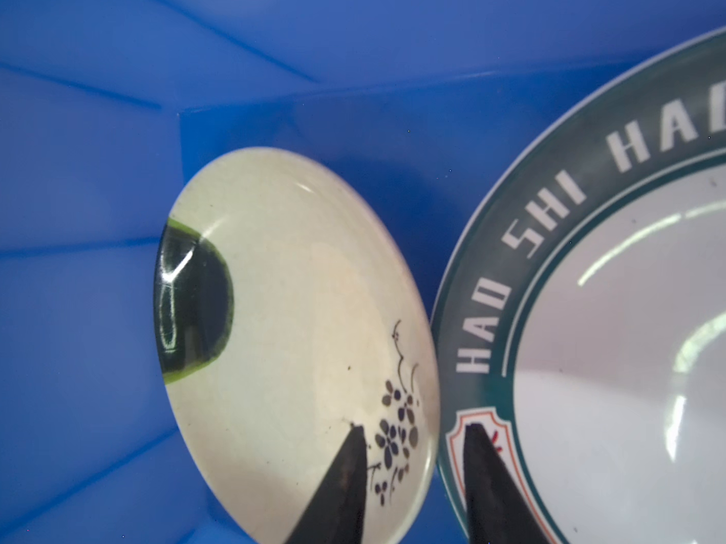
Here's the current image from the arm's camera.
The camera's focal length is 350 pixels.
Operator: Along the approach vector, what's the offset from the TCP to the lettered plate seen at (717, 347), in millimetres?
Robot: 10 mm.
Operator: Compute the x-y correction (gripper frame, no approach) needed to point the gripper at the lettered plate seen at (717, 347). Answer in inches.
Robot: Right 3.3 in and up 0.9 in.
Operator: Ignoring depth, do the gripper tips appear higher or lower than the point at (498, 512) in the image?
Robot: Higher.
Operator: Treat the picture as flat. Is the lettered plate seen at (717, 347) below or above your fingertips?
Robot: Above.
